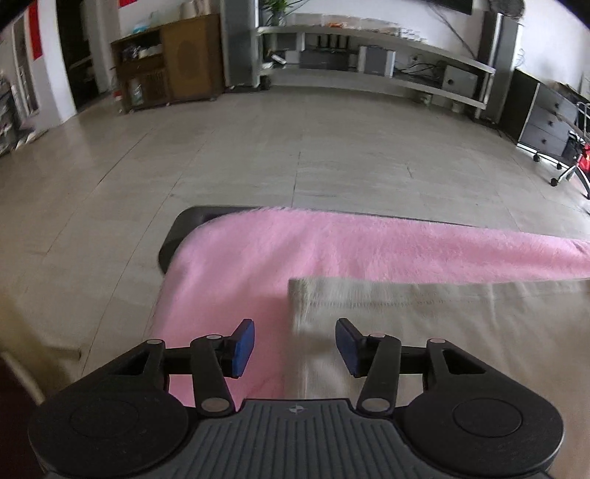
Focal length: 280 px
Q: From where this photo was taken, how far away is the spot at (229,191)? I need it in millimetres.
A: Estimated at 876 mm.
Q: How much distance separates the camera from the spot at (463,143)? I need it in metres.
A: 1.311 m.
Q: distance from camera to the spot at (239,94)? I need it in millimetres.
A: The camera is 1616 mm from the spot at (239,94).
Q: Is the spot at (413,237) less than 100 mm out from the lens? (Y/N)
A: N
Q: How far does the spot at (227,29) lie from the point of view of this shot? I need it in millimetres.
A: 1258 mm or so.
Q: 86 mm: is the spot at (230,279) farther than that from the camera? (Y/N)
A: Y
